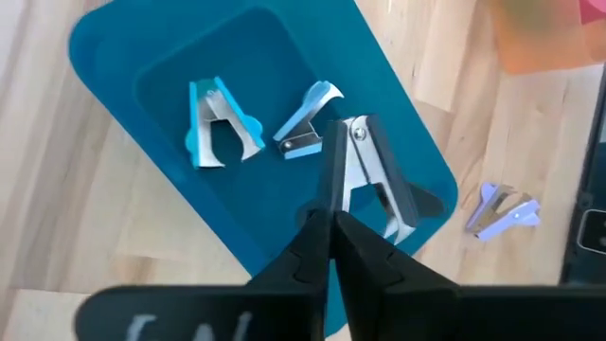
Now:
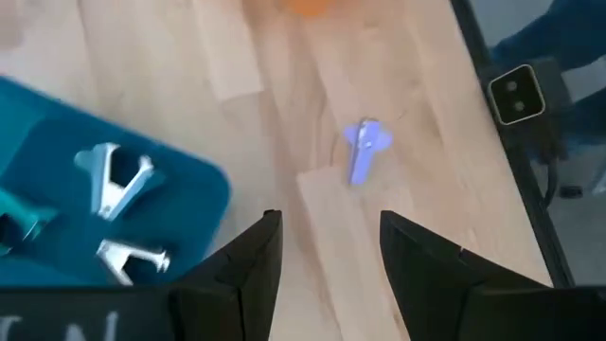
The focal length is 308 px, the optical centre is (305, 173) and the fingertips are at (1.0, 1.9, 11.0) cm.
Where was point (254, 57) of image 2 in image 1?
[457, 77]
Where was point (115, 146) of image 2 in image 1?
[338, 94]
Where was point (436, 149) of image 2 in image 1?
[527, 237]
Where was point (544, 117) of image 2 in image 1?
out of view
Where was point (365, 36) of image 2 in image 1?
[533, 115]
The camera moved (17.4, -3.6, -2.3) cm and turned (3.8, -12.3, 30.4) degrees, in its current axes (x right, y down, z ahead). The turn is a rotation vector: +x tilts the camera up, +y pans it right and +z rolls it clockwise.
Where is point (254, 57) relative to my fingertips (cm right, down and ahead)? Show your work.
Match in image 1: (457, 77)
Lens distortion: small
Without the rotation = (457, 77) rotated by (-3.8, 12.3, -30.4) degrees = (466, 2)
Shift in x = 466 − 254 = 212 px
Pixels from centre = 466 − 305 = 161 px
Depth = (focal length × move right − pixels from centre × move ahead) ÷ shift = (308 × 17.4 − 161 × (-2.3)) ÷ 212 = (5359.2 − (-370.3)) ÷ 212 = 5729.5 ÷ 212 = 27.0 cm
Right of the camera = (x − centre x) × depth ÷ focal length = (254 − 305) × 27.0 ÷ 308 = -4.5 cm
Down from the camera = (y − centre y) × depth ÷ focal length = (57 − 173) × 27.0 ÷ 308 = -10.2 cm
Offset = (right, down, depth) − fingertips = (-4.5, -10.2, 27.0) − (1.0, 1.9, 11.0) = (-5.5, -12.1, 16.0) cm
Between the fingers? no
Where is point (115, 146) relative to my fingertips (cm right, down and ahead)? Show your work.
Match in image 1: (338, 94)
Lens distortion: small
Without the rotation = (338, 94) rotated by (-3.8, 12.3, -30.4) degrees = (362, 89)
Shift in x = 362 − 115 = 247 px
Pixels from centre = 362 − 305 = 57 px
Depth = (focal length × move right − pixels from centre × move ahead) ÷ shift = (308 × 17.4 − 57 × (-2.3)) ÷ 247 = (5359.2 − (-131.1)) ÷ 247 = 5490.3 ÷ 247 = 22.2 cm
Right of the camera = (x − centre x) × depth ÷ focal length = (115 − 305) × 22.2 ÷ 308 = -13.7 cm
Down from the camera = (y − centre y) × depth ÷ focal length = (146 − 173) × 22.2 ÷ 308 = -1.9 cm
Offset = (right, down, depth) − fingertips = (-13.7, -1.9, 22.2) − (1.0, 1.9, 11.0) = (-14.7, -3.8, 11.2) cm
Between the fingers? no
